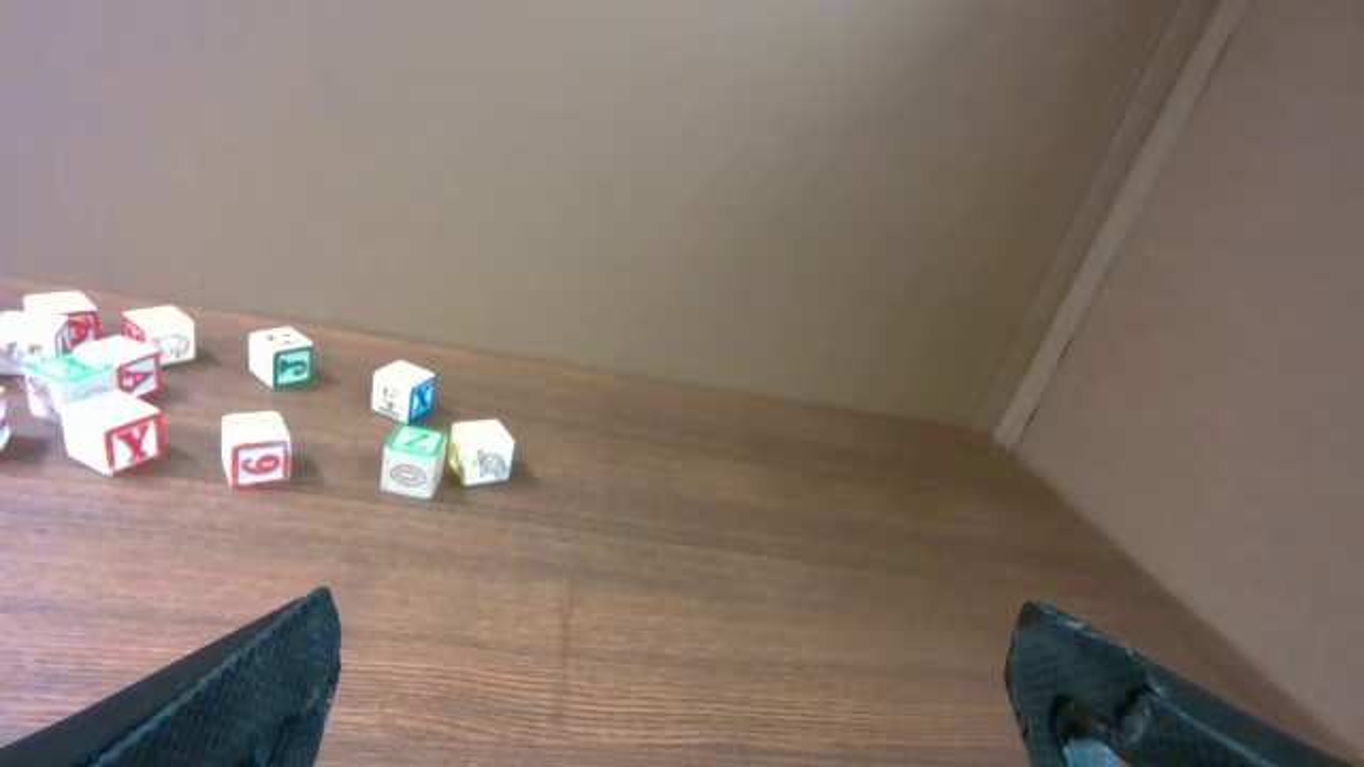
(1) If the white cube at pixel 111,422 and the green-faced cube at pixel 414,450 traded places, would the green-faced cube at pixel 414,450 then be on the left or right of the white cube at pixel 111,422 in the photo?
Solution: left
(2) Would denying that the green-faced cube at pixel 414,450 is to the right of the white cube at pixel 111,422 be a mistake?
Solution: yes
